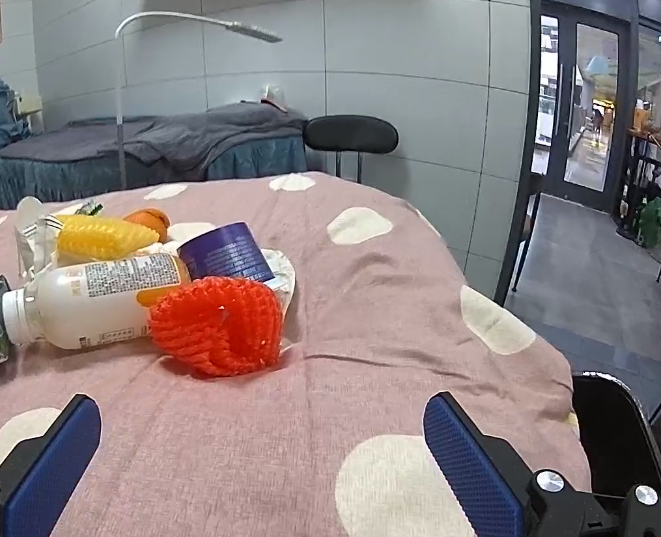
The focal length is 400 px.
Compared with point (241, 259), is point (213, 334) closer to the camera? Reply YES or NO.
YES
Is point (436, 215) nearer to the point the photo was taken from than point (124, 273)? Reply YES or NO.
NO
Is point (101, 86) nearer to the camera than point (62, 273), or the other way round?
Point (62, 273)
